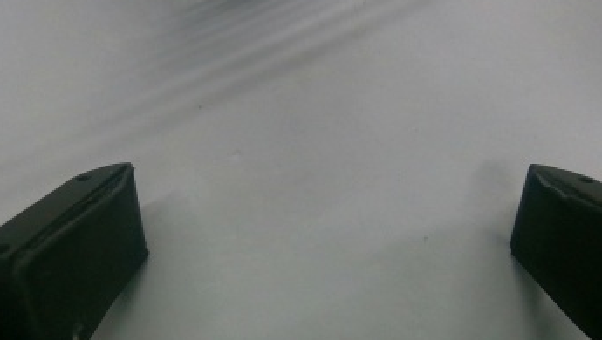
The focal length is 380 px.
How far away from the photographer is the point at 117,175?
0.259 feet

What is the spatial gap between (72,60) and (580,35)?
167mm

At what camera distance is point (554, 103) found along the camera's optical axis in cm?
11.6

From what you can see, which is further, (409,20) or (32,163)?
(409,20)

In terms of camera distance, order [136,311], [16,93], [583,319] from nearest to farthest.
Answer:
[583,319], [136,311], [16,93]

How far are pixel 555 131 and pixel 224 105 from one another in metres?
0.10

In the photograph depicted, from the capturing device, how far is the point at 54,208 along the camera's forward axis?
0.214ft

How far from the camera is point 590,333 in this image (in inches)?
2.69

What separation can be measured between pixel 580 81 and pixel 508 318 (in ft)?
0.26

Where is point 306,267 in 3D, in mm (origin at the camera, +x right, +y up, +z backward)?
(1, -25, -96)

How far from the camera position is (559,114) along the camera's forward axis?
4.53 inches

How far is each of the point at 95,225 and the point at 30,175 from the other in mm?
55

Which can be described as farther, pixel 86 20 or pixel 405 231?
pixel 86 20

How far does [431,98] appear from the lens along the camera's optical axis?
117mm

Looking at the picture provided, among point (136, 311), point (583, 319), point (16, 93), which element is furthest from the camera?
point (16, 93)

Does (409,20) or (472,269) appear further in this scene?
(409,20)

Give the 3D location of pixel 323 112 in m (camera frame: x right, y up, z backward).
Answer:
(0.007, 0.017, -0.115)

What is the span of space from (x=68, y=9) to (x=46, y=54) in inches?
0.77

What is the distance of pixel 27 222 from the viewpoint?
6.1 centimetres

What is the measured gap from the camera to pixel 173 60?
0.401ft

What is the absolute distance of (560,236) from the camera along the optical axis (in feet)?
0.24

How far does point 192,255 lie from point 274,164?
0.03 metres

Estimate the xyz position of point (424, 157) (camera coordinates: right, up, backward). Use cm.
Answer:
(3.6, 0.3, -10.9)
